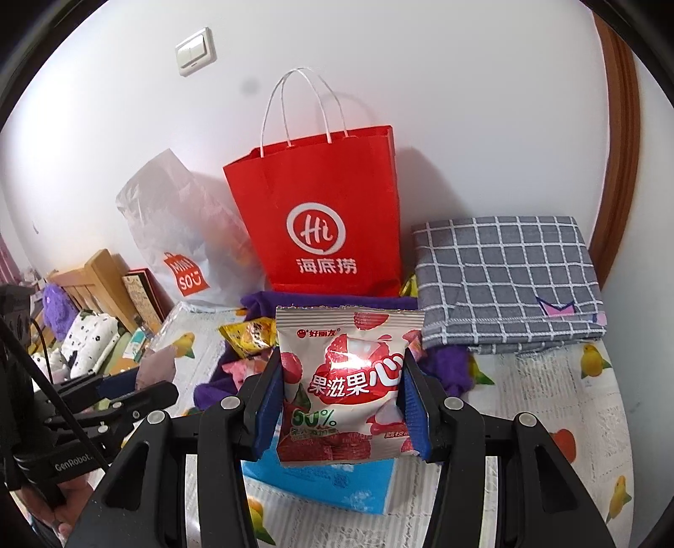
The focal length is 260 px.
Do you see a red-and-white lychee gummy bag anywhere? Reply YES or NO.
YES
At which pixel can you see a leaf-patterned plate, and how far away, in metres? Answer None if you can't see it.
None
